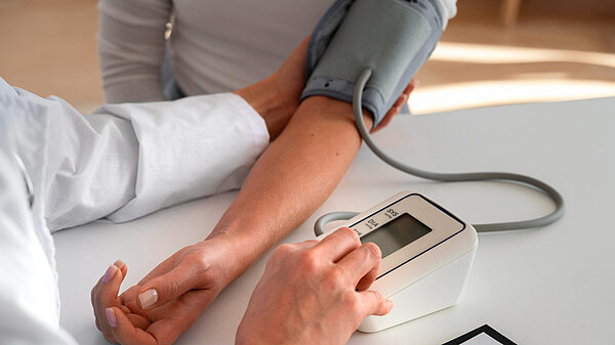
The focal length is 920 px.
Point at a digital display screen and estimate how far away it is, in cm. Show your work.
Pixel: (397, 233)
Endpoints: (361, 242), (427, 226)
Apparent size = √((427 − 361)² + (242 − 226)²) = 68 px
Real size ≈ 6.5 cm
Distance from the camera = focal length × real size / apparent size = 920 × 6.5 / 68 = 87.9 cm
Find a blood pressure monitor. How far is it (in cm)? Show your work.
Pixel: (414, 255)
Endpoints: (412, 191), (418, 316)
Apparent size = √((418 − 412)² + (316 − 191)²) = 125 px
Real size ≈ 11.5 cm
Distance from the camera = focal length × real size / apparent size = 920 × 11.5 / 125 = 84.6 cm
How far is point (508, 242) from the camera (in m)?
0.938
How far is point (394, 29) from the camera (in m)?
1.131
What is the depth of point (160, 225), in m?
0.989
